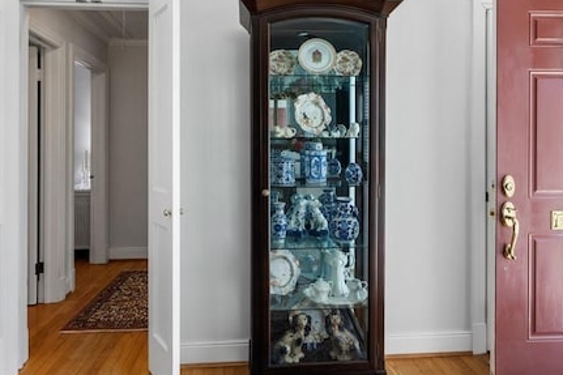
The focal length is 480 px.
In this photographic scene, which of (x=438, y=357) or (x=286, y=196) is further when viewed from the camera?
(x=438, y=357)

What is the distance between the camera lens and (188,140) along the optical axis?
107 inches

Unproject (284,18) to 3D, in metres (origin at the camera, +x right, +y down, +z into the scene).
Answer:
(0.01, -0.79, 2.26)

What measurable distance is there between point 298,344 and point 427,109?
5.01 feet

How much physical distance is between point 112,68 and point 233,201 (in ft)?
11.6

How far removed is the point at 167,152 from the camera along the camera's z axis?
2.33 metres

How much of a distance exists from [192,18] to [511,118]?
1.78m

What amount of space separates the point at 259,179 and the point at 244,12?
83 cm

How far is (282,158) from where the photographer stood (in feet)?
7.89

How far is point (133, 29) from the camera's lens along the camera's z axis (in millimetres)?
5154

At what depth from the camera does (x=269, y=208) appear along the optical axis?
7.67 feet

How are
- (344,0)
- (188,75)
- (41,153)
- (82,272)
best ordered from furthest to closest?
1. (82,272)
2. (41,153)
3. (188,75)
4. (344,0)

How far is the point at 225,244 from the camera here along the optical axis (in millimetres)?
2780

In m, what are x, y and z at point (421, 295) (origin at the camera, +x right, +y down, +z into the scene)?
(0.84, 0.65, 2.93)

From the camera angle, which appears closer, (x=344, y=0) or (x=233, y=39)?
(x=344, y=0)

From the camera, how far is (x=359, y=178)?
94.3 inches

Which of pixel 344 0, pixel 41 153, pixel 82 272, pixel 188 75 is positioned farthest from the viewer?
pixel 82 272

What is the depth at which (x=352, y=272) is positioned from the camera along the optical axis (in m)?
2.50

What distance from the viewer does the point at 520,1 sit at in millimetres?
2429

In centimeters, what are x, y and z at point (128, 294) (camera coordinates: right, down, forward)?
(-131, 91, 414)

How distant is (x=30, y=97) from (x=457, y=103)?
3.27 m

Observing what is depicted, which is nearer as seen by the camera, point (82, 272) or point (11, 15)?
point (11, 15)

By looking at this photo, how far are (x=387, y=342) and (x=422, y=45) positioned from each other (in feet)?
5.83
